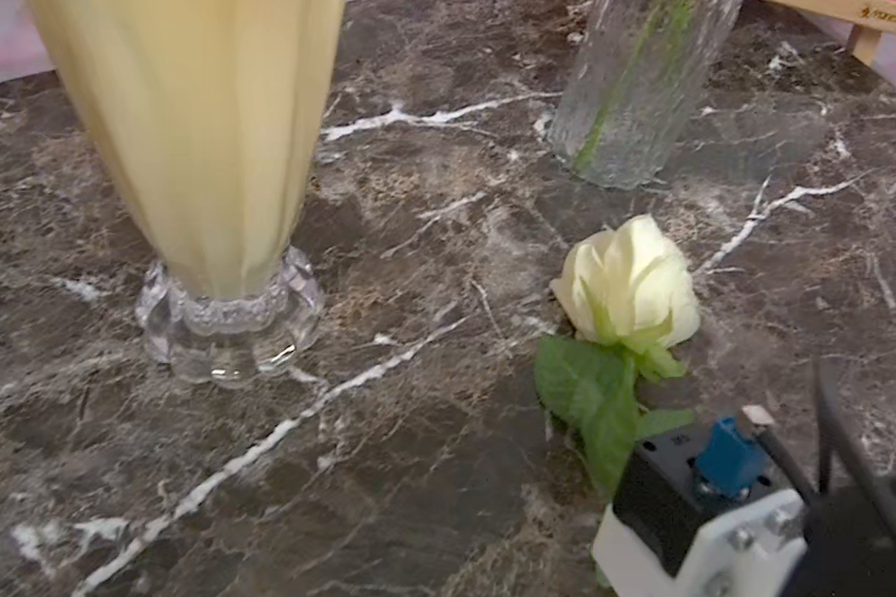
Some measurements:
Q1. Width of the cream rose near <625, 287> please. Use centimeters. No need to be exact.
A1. Close to 6 cm.

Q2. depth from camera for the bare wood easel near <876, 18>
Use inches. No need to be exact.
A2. Maybe 22 in.

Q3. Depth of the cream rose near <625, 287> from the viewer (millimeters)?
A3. The depth is 345 mm.

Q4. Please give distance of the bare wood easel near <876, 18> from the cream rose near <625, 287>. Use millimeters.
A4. My estimate is 382 mm.

